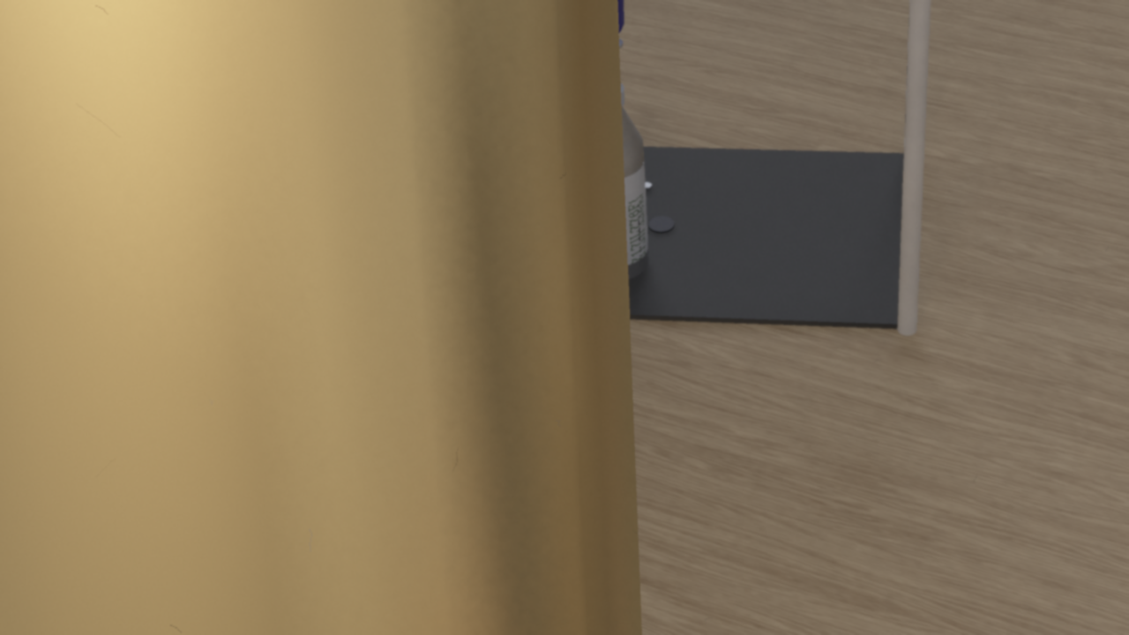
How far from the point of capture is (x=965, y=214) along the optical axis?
202.8cm

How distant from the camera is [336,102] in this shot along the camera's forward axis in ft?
0.654

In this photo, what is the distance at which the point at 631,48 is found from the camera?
2.274m

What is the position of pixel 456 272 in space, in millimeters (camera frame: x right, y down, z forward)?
(-10, -4, 210)

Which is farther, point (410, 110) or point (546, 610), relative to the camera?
point (546, 610)

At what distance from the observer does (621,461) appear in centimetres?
24.1

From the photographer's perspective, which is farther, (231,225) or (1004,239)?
(1004,239)

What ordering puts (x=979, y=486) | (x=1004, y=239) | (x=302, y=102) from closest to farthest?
(x=302, y=102) < (x=979, y=486) < (x=1004, y=239)

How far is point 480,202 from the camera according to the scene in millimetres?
210

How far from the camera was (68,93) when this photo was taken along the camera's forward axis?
19.6cm

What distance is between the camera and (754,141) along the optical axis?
213.6 centimetres

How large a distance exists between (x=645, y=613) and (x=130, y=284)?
1490 mm

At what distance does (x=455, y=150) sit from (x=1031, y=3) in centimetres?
216.1

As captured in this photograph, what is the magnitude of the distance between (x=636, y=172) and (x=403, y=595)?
1.708m

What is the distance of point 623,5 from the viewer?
0.750 m

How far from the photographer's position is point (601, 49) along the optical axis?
0.225 m

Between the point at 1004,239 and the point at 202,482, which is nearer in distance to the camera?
the point at 202,482

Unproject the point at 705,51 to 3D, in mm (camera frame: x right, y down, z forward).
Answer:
(136, -257, 2262)

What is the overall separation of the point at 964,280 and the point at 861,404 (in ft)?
0.604

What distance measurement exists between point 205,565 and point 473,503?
1.00 inches

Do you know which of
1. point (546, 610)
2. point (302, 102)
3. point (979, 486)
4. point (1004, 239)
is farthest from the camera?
point (1004, 239)

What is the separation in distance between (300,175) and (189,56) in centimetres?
1.4

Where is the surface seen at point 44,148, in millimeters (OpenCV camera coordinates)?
(-44, -14, 198)
